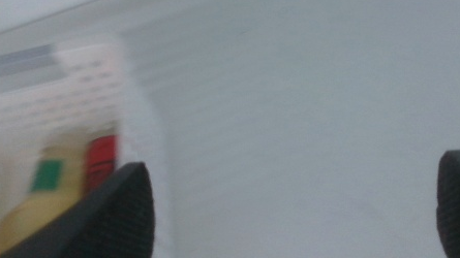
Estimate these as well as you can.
How far would my fingertips travel in a straight line to get to the yellow tea bottle near (31,206) in inches? -> approx. 14.0 inches
Side of the red can near (101,159) with respect to the end effector: left or right? -> left
fingertips to the red can near (101,159), forward component along the tool axis only in inches? -> approx. 11.1 inches
